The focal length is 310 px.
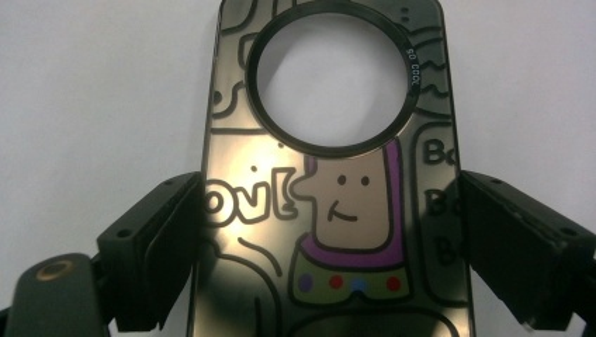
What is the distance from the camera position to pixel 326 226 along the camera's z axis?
81 mm

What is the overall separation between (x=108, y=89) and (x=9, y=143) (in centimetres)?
3.9

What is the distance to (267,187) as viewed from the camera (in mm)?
84

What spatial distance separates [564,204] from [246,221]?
114 mm

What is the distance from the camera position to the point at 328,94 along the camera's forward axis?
11.3 centimetres

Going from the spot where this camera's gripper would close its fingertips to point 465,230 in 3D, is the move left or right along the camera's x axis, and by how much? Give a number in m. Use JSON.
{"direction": "right", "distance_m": 0.036}

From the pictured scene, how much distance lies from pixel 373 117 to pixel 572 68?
85mm

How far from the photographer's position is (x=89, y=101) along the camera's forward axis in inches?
4.40

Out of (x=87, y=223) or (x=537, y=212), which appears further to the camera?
(x=87, y=223)

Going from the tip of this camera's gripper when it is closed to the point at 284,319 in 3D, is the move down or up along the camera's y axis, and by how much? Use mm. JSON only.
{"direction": "down", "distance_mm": 30}

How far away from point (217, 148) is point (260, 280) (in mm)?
38

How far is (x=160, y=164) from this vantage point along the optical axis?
10.7 centimetres

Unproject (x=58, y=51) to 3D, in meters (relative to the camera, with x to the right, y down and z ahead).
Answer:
(-0.092, -0.045, 0.116)

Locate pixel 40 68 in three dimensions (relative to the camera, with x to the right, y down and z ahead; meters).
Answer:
(-0.098, -0.038, 0.114)

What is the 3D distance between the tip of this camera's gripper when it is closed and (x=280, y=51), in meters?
0.055

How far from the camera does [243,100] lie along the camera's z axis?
90 mm

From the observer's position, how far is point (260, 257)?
0.080 meters

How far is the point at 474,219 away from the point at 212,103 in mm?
79

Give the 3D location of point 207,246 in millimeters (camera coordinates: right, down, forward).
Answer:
(-24, 21, 81)

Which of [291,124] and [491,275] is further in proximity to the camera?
[291,124]

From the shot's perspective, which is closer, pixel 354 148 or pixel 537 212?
pixel 537 212

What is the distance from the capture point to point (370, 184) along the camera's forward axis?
8.4 cm

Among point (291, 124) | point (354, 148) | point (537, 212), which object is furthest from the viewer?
point (291, 124)

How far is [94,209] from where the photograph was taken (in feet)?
0.340

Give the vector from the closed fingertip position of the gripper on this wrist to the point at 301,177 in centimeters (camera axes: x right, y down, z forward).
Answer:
(-0.9, -0.5, -2.9)

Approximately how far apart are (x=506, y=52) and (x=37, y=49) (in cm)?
18.3

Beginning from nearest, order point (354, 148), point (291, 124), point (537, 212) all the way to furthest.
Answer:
point (537, 212) → point (354, 148) → point (291, 124)
